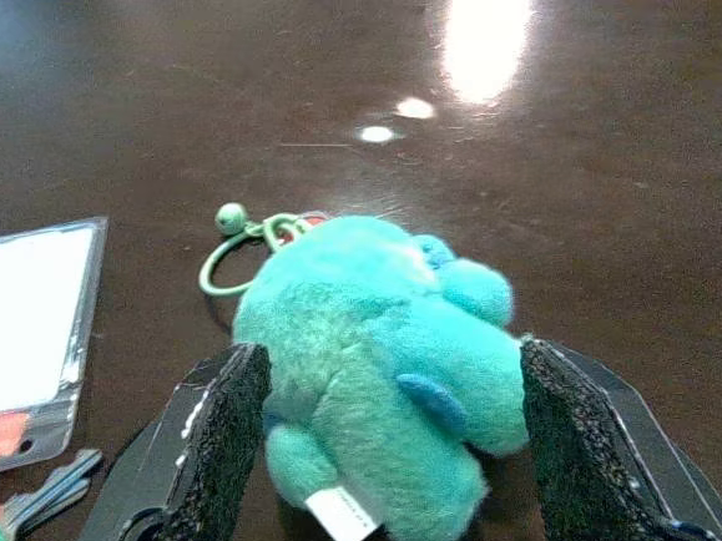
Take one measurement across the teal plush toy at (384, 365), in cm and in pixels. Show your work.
Actual span: about 7.5 cm
Edge pixels: (340, 482), (434, 238)
Span in pixels = sqrt((434 - 340)^2 + (482 - 238)^2) = 261 px
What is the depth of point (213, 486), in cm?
7.7
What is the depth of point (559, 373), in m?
0.093
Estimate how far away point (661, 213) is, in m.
0.187
